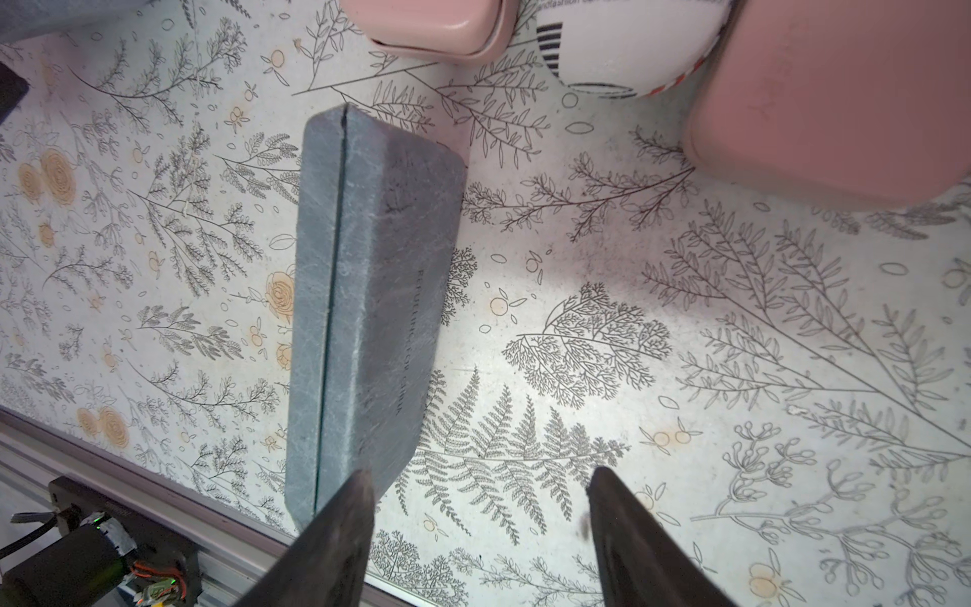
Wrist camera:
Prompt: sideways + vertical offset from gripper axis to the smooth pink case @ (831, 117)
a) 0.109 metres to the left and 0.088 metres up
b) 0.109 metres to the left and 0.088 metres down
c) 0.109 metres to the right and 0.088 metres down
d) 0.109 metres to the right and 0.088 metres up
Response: d

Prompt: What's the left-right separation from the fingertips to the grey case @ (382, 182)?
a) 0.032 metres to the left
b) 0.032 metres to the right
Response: a

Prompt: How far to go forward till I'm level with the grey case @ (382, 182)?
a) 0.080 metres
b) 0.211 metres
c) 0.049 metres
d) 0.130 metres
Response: c

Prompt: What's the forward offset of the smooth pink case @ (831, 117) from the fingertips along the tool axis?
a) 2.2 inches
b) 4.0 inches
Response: a

